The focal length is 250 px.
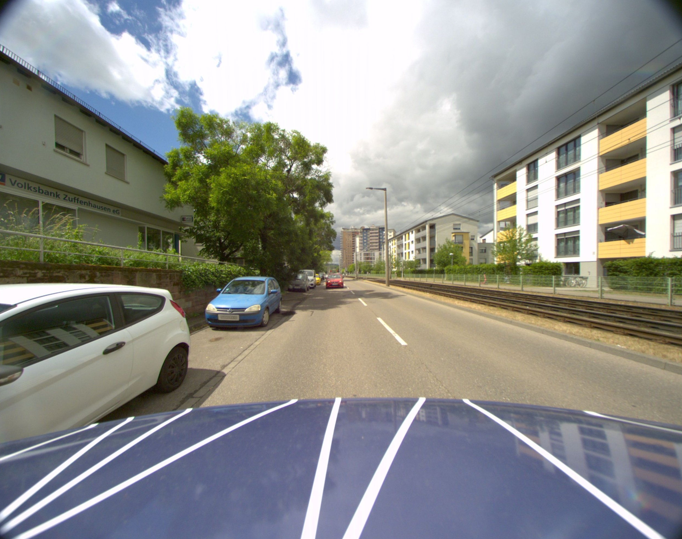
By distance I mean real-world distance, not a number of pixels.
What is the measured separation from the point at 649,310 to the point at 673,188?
12.7 metres

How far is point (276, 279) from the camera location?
51.5ft

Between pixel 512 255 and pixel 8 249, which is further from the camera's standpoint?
pixel 512 255

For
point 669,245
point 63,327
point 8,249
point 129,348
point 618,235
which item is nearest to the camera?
point 63,327

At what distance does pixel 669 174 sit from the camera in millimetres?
15966

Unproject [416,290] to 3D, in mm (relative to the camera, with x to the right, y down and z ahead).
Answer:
(6128, 1729, 20116)

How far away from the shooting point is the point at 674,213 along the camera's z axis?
15.7 meters

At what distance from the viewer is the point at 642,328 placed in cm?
693

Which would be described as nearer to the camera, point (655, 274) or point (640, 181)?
point (655, 274)

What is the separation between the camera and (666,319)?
7.57 m

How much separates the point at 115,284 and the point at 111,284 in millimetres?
128

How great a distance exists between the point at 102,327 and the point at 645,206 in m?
27.9

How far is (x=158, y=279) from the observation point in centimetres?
656

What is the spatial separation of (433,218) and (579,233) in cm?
3753

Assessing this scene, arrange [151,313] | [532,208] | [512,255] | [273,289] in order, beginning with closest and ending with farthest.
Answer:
[151,313] < [273,289] < [512,255] < [532,208]

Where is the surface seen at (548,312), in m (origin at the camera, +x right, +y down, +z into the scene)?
(8.16, 1.69, 9.80)

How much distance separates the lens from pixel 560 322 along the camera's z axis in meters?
7.63

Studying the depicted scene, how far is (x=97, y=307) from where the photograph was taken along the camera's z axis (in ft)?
8.25

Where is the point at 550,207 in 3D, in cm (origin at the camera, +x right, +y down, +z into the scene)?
(2049, -606, 2456)

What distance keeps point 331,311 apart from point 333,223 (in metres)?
36.7

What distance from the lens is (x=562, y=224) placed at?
77.1ft

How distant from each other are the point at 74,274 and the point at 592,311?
1553 cm

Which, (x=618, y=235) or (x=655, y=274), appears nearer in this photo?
(x=655, y=274)
